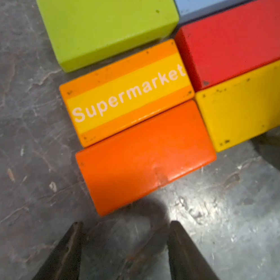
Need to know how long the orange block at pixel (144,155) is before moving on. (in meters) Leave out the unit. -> 0.060
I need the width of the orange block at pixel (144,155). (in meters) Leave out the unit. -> 0.029
